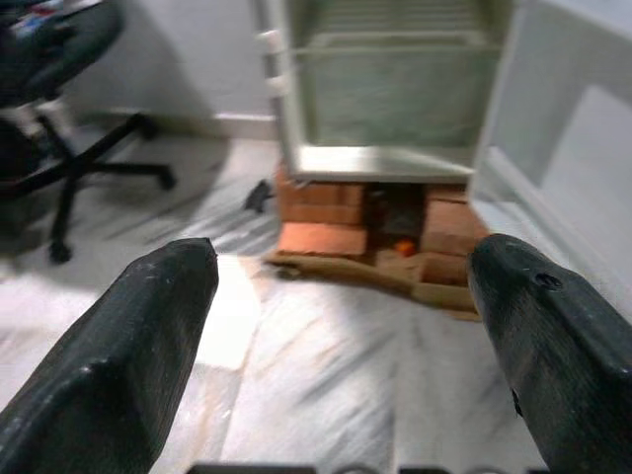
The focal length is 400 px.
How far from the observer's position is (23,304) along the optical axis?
0.98 m

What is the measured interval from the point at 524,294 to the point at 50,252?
1.23m

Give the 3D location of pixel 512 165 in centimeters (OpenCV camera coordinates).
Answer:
(28.4, -10.3, 58.9)

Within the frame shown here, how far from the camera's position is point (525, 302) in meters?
0.07

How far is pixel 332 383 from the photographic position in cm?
80.2

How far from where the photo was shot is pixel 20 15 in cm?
83.0

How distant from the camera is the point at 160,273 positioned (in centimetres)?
7.3

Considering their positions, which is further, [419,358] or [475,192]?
[419,358]

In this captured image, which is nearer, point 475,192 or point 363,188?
point 475,192

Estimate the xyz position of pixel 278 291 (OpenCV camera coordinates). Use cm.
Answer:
(-9.3, 13.1, 94.8)

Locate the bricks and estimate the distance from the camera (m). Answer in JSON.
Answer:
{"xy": [332, 239], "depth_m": 0.950}

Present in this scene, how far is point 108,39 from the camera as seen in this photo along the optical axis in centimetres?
94.7

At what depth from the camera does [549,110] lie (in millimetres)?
529

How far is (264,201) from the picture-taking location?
1.15 m

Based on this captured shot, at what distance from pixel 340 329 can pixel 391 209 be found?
0.36 m

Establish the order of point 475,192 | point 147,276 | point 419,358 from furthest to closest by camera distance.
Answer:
point 419,358
point 475,192
point 147,276

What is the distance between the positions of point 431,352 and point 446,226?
10.28 inches

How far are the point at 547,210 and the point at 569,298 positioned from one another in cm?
59.8
